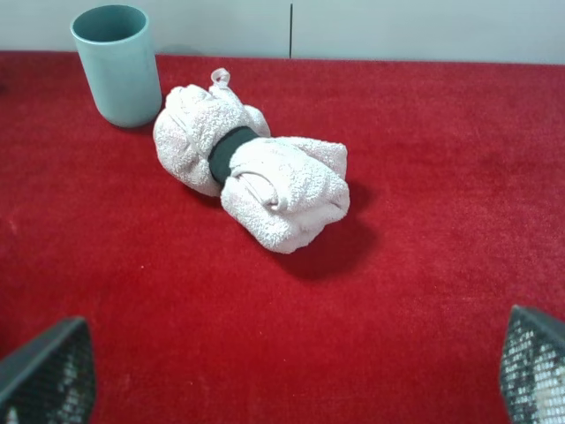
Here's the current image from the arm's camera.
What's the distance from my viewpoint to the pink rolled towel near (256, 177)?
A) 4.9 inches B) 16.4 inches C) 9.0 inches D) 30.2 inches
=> B
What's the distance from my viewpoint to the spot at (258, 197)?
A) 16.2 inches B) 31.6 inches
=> A
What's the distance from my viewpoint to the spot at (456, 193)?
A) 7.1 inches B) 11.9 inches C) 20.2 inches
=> C
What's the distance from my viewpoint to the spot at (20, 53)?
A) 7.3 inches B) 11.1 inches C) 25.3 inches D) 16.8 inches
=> C
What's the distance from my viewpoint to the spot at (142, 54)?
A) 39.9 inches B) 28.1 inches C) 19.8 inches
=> C
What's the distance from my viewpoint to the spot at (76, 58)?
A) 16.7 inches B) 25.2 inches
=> B
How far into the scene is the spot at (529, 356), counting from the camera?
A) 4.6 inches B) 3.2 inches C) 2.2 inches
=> A
